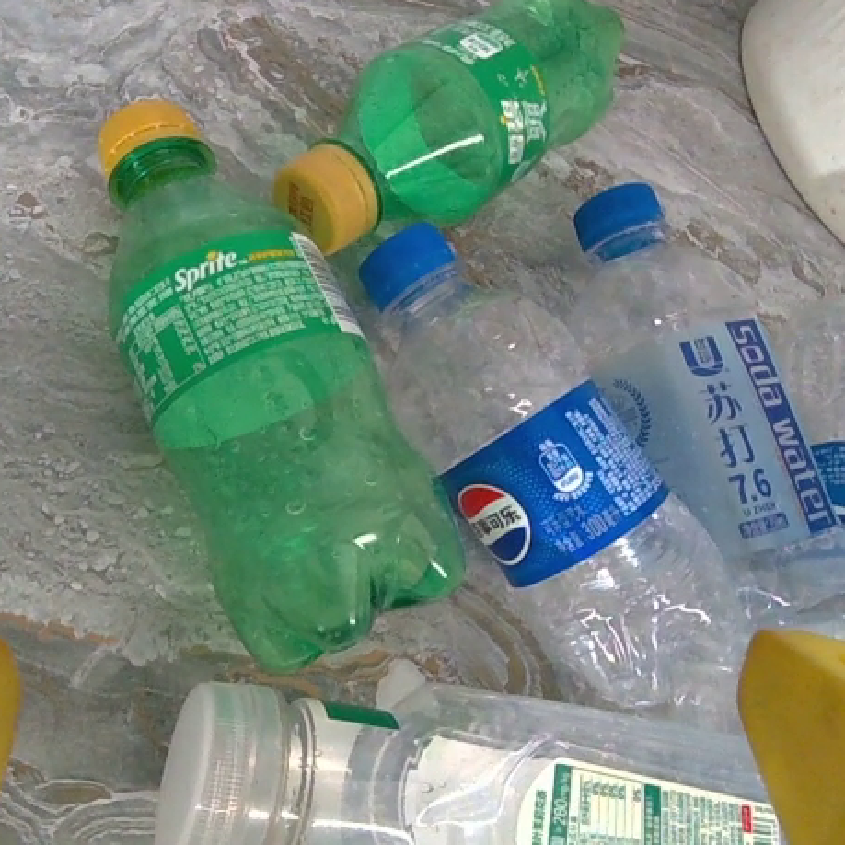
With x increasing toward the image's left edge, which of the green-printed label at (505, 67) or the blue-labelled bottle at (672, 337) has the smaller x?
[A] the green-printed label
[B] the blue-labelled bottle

B

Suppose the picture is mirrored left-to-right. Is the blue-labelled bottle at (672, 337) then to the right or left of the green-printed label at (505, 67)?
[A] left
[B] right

A

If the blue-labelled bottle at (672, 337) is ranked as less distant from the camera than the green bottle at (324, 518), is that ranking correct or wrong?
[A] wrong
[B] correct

A

